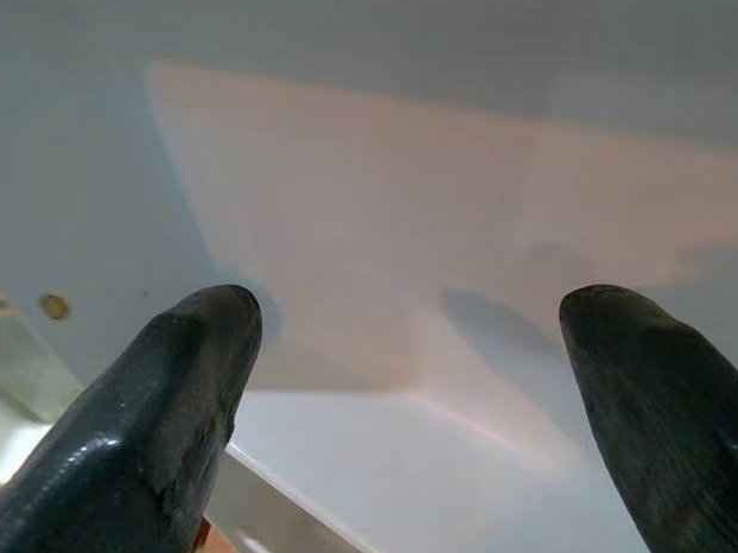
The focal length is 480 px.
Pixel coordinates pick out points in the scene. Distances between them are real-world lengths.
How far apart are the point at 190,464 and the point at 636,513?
0.218 ft

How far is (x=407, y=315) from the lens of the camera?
17.5 centimetres

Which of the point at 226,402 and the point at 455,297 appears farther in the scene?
the point at 455,297

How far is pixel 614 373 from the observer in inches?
3.05

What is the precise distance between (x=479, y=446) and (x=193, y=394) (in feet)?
0.491

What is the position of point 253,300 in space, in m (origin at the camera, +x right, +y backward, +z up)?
(-0.023, -0.098, -0.005)

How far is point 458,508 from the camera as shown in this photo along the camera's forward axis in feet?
0.586

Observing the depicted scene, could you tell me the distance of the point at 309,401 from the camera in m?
0.222

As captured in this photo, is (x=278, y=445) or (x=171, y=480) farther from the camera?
(x=278, y=445)

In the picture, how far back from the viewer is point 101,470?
2.13 inches

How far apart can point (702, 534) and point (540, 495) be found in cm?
12.3

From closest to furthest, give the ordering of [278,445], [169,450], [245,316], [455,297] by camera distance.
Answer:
[169,450], [245,316], [455,297], [278,445]

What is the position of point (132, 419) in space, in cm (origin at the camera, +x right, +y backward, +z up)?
(-2.8, -5.8, -1.7)

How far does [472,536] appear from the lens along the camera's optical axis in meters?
0.171

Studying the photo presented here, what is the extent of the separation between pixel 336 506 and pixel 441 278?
103 millimetres

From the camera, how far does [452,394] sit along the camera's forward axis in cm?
19.1

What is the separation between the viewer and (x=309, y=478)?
7.78 inches

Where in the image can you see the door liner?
(443, 231)
